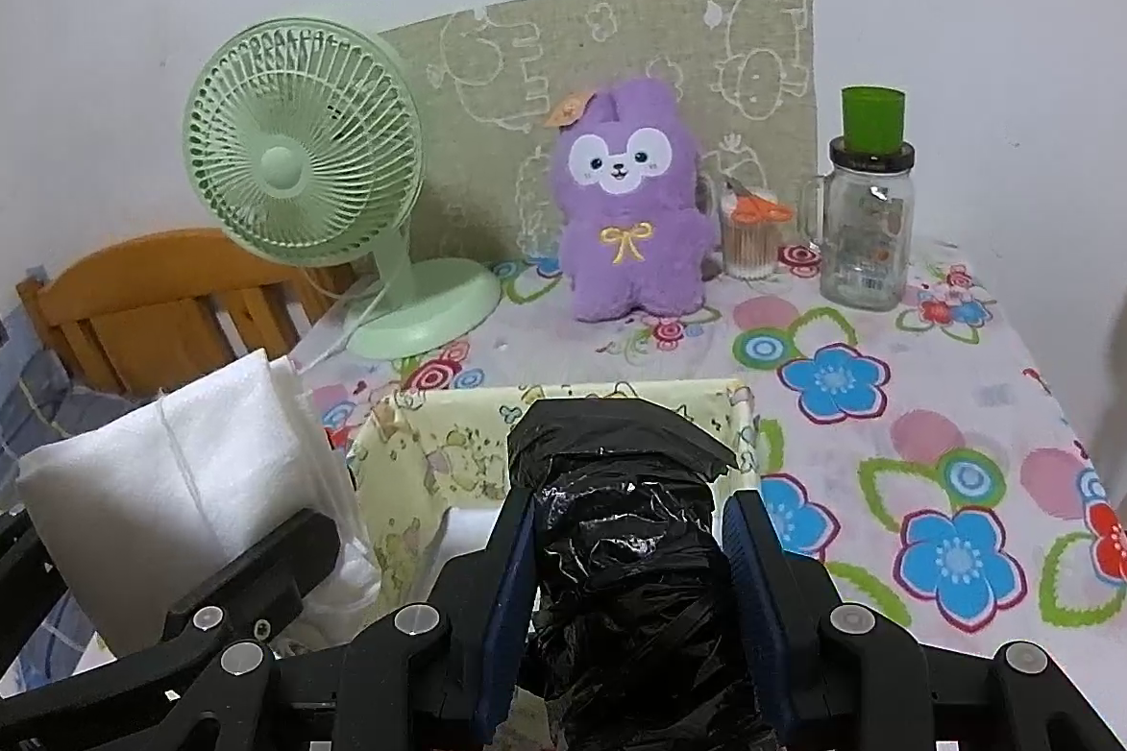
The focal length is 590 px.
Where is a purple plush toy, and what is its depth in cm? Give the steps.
Location: (633, 209)
Edges: (559, 208), (697, 192)
Span in pixels = sqrt((697 - 559)**2 + (208 - 192)**2) = 139 px
Physical span ~ 12.1 cm
Distance from the camera = focal length * physical span / span in pixels = 590 * 12.1 / 139 = 51.4 cm
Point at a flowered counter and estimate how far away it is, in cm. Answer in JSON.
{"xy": [974, 430], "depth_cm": 35.5}
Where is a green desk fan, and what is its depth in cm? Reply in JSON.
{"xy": [306, 161], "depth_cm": 37.1}
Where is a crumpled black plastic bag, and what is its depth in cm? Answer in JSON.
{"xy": [638, 622], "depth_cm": 9.9}
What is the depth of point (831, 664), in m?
0.071
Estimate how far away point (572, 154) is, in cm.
50.5
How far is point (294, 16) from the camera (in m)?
0.319
